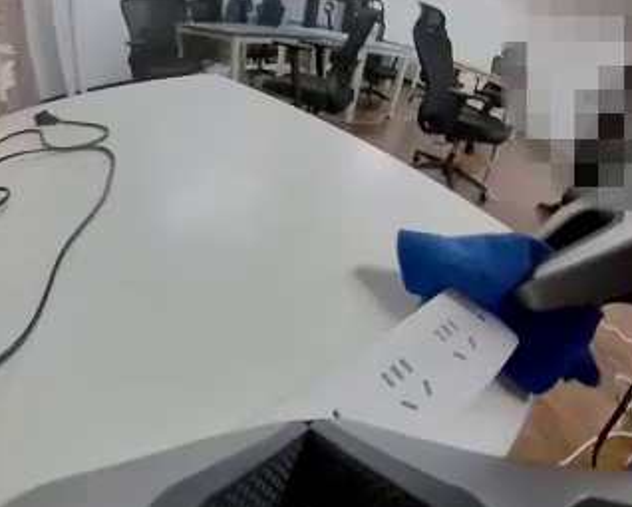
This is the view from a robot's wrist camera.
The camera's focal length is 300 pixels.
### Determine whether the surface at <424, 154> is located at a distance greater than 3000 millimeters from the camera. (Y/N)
N

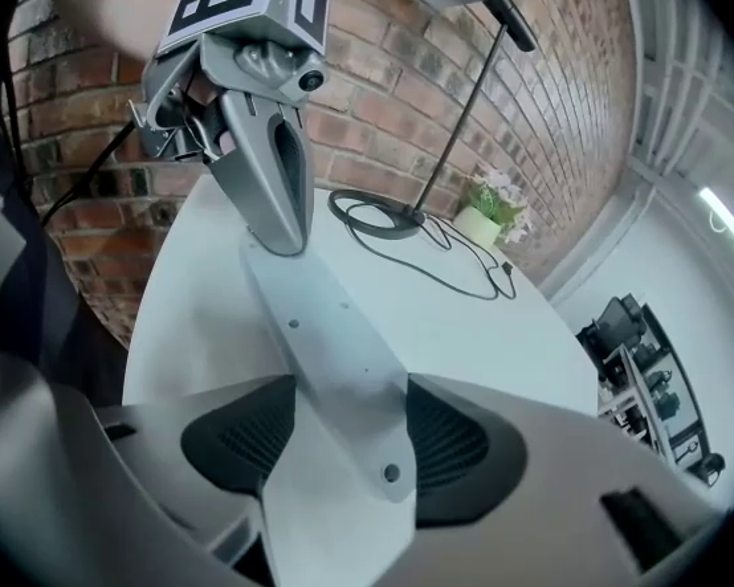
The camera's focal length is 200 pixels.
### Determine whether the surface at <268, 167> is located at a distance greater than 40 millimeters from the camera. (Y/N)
Y

